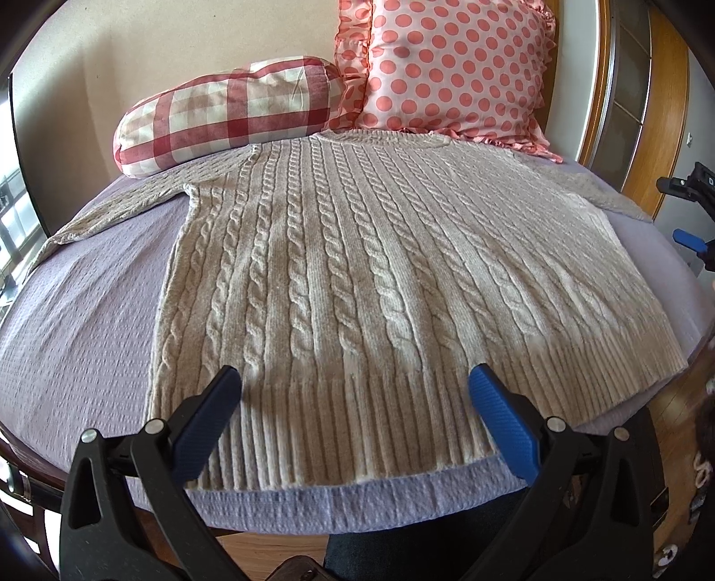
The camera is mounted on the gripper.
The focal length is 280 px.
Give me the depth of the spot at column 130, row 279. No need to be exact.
roughly 168 millimetres

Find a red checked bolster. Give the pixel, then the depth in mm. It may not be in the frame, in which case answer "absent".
column 224, row 116, 325 millimetres

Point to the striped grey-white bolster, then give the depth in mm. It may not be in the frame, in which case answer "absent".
absent

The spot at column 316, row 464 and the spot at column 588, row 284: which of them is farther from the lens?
the spot at column 588, row 284

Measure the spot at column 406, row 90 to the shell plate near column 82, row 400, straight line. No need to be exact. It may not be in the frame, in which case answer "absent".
absent

